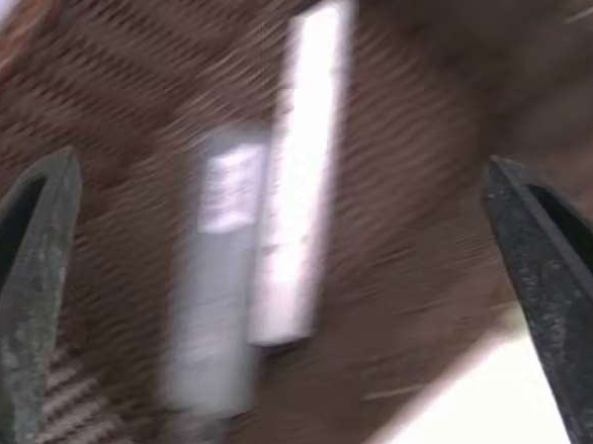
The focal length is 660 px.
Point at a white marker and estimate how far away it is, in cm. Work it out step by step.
Pixel: (304, 164)
Endpoints: (278, 343), (325, 0)
Apparent size = √((325 − 278)² + (343 − 0)²) = 346 px
Real size ≈ 15.5 cm
Depth = focal length × real size / apparent size = 660 × 15.5 / 346 = 29.6 cm
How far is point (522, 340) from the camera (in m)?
0.266
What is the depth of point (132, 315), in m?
0.328
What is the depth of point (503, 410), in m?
0.267
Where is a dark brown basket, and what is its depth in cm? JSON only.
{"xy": [392, 53], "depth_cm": 28.2}
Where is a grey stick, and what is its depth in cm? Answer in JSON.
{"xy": [215, 286], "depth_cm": 29.2}
